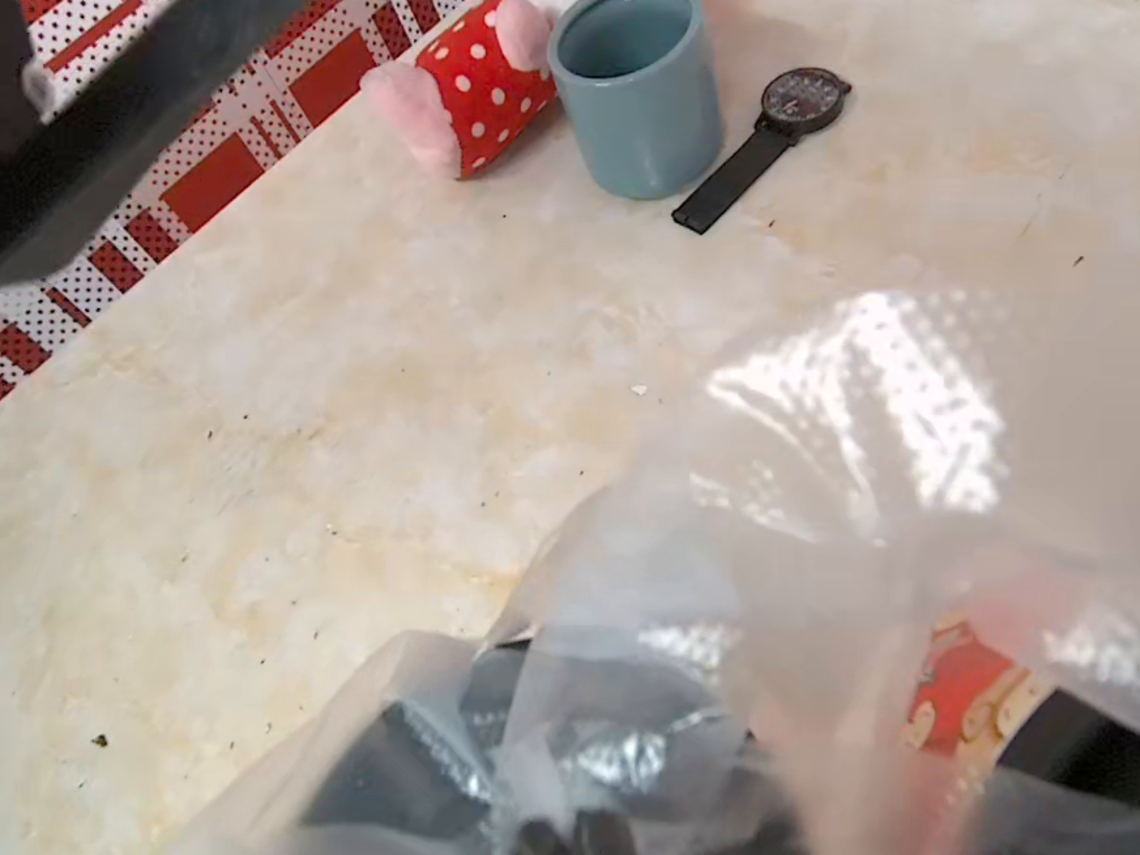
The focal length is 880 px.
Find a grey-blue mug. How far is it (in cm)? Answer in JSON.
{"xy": [637, 86], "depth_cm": 39.7}
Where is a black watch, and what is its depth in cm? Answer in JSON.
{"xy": [763, 146], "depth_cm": 44.8}
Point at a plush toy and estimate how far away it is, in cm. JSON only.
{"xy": [525, 21], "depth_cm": 44.0}
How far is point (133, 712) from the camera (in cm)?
38.6
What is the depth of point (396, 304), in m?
0.471
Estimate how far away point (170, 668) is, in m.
0.392
